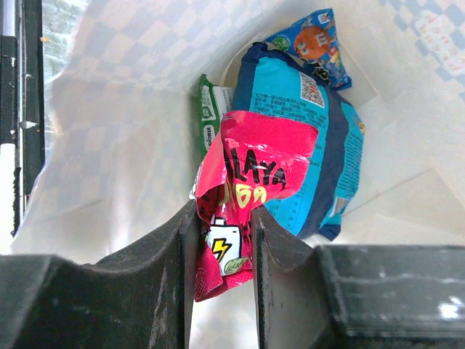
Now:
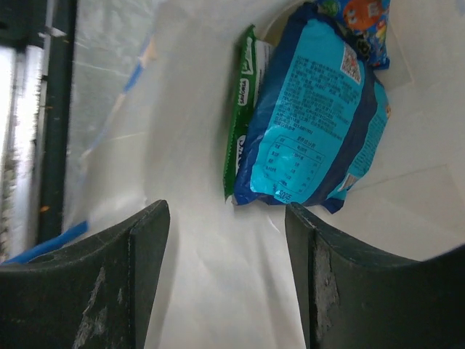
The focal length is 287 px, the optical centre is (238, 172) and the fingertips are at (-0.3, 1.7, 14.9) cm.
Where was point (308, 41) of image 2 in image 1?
[263, 78]
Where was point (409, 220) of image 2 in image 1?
[414, 232]
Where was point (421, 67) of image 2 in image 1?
[382, 81]
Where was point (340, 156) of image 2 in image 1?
[322, 182]
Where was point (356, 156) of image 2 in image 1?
[339, 178]
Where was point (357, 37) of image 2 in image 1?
[314, 65]
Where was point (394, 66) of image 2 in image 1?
[357, 83]
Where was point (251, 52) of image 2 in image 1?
[210, 99]
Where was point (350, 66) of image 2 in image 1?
[310, 93]
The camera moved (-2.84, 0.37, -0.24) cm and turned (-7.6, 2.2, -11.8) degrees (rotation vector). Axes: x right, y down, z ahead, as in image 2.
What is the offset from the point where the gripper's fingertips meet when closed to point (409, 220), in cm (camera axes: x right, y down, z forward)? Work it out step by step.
Same point in image 1: (414, 232)
Lens distortion: small
Corrected for the turn = (414, 232) rotated by (7.6, -2.2, 11.8) degrees = (384, 224)
Shift in x = 384 − 409 = -25 px
Pixels from centre = 384 − 238 = 146 px
Depth = (focal length × move right − pixels from centre × move ahead) / shift = (287 × (-2.84) − 146 × (-0.24)) / (-25) = (-815.08 − (-35.04)) / (-25) = -780.04 / (-25) = 31.2 cm
Right of the camera ≈ 18.9 cm
Down from the camera ≈ 5.3 cm
Offset = (right, down, depth) − fingertips = (18.9, 5.3, 31.2) − (-0.3, 1.7, 14.9) = (19.2, 3.6, 16.3) cm
Between the fingers? no
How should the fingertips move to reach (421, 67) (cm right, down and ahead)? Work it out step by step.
Same point in image 1: (382, 81)
Lens distortion: small
Corrected for the turn = (382, 81) rotated by (7.6, -2.2, 11.8) degrees = (394, 71)
Shift in x = 394 − 421 = -27 px
Pixels from centre = 394 − 238 = 156 px
Depth = (focal length × move right − pixels from centre × move ahead) / shift = (287 × (-2.84) − 156 × (-0.24)) / (-27) = (-815.08 − (-37.44)) / (-27) = -777.64 / (-27) = 28.8 cm
Right of the camera ≈ 18.7 cm
Down from the camera ≈ -10.6 cm
Offset = (right, down, depth) − fingertips = (18.7, -10.6, 28.8) − (-0.3, 1.7, 14.9) = (19.0, -12.3, 13.9) cm
Between the fingers? no
